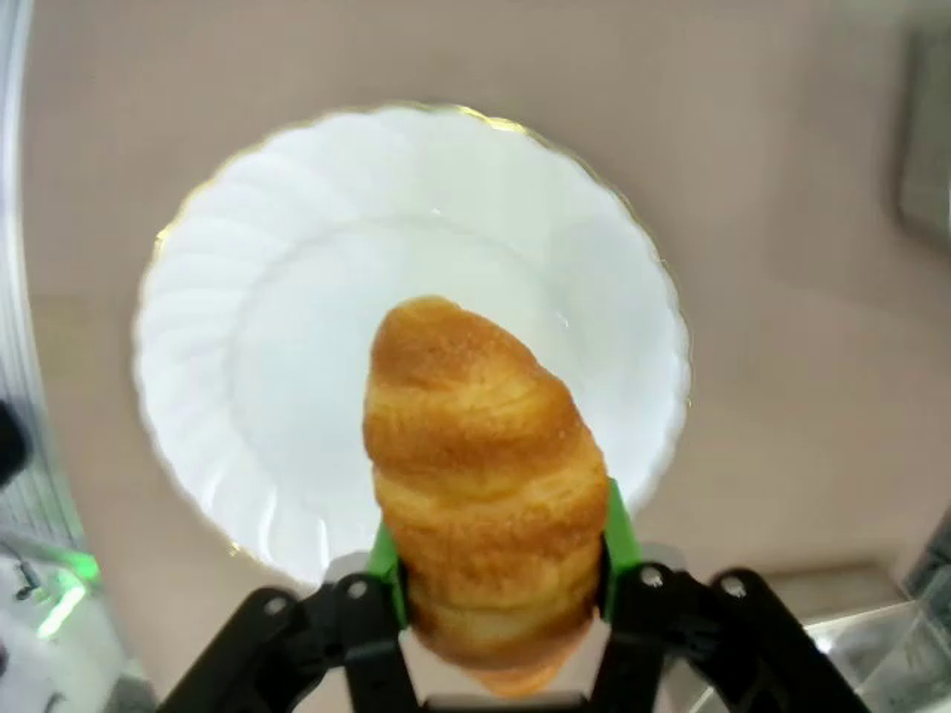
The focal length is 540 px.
need width of the golden-brown ridged croissant at (491, 479)
Use cm. Digits only.
5.2
Quick one: depth of the plate at (358, 211)? Use cm. Digits only.
17.4
Could you work out the distance between the plate at (358, 211) and the golden-brown ridged croissant at (491, 479)? Use cm. Digits only.
10.9
